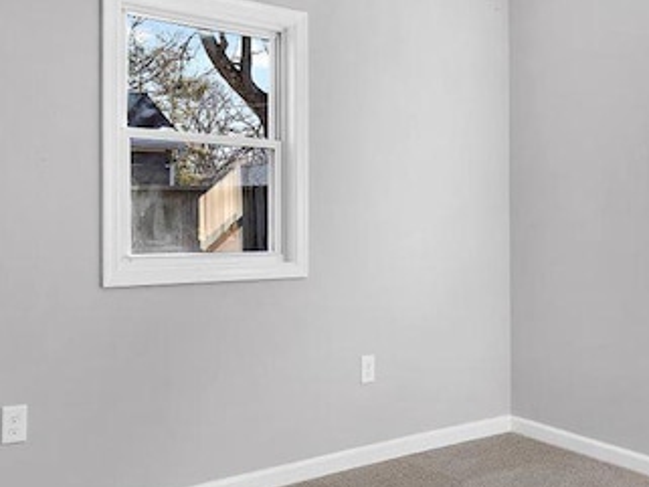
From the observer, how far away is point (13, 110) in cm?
230

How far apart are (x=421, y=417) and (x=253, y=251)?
124 centimetres

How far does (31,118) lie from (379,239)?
1.68 meters

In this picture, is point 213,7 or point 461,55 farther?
point 461,55

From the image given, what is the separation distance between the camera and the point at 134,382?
2579 millimetres

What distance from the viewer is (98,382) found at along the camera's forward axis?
8.18 ft

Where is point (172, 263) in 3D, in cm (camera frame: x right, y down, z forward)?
(-62, 8, 275)

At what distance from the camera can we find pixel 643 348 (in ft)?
10.8

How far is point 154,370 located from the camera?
2.63 metres

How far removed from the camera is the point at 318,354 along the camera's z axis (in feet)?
10.3

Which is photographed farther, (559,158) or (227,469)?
(559,158)

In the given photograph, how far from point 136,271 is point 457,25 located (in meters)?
2.14

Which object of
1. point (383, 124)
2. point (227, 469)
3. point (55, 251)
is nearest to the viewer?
point (55, 251)

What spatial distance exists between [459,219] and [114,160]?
188cm

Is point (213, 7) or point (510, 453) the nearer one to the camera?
point (213, 7)

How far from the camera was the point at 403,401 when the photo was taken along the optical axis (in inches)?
136

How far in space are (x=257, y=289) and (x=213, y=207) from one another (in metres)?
0.40

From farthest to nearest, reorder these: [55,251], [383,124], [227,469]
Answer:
[383,124]
[227,469]
[55,251]

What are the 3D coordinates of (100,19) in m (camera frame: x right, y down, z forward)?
(-0.83, -0.82, 2.48)

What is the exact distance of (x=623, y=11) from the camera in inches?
130

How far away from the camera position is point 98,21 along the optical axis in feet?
8.15

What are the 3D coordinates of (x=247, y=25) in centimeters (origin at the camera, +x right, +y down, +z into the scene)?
(-33, -93, 294)

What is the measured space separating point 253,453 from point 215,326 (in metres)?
0.58
